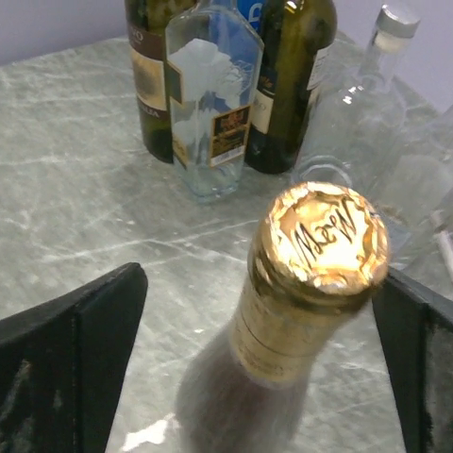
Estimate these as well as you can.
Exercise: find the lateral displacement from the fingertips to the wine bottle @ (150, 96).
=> The left/right displacement of the wine bottle @ (150, 96) relative to the tool tip is 12.0 cm to the left.
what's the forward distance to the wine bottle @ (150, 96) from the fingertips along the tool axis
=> Looking down the gripper's axis, the fingertips are behind the wine bottle @ (150, 96) by 28.2 cm.
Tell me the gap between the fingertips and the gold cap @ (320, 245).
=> The gap between the jaw tips and the gold cap @ (320, 245) is about 7.2 cm.
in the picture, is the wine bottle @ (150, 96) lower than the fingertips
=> No.
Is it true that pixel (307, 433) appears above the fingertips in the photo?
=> No.
